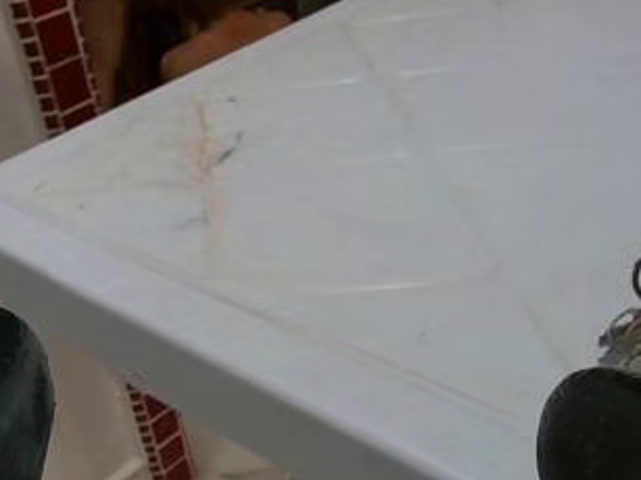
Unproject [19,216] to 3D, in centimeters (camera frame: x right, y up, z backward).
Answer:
(-14.3, 1.2, -40.0)

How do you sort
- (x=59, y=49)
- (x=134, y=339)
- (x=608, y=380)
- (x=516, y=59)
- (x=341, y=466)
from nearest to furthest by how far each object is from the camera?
(x=608, y=380) < (x=341, y=466) < (x=134, y=339) < (x=516, y=59) < (x=59, y=49)

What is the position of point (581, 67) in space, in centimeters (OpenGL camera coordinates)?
(14.1, 9.3, -49.1)

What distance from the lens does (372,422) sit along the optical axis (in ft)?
0.842

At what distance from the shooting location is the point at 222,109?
1.607ft

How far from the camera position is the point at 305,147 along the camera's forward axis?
434mm

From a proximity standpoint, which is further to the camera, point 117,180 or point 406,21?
point 406,21

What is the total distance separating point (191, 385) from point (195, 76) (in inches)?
10.92

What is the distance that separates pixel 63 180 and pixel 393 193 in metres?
0.167

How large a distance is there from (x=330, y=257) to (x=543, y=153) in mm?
125

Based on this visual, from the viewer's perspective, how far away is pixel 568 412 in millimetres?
104

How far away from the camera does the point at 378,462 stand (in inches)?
10.00

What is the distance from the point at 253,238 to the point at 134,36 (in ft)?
2.410

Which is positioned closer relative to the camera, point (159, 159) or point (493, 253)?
point (493, 253)

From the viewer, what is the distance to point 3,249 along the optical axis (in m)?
0.381

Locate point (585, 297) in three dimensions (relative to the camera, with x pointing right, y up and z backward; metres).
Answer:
(0.091, -0.020, -0.302)

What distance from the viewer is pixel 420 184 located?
38.9 centimetres

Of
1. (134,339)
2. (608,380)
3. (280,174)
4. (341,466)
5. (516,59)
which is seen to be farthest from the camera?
(516,59)

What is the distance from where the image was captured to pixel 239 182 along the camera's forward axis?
0.406 metres

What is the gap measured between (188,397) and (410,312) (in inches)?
3.48

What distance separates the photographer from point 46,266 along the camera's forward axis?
0.359 meters

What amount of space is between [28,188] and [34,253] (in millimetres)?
68

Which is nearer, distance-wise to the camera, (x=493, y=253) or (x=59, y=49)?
(x=493, y=253)
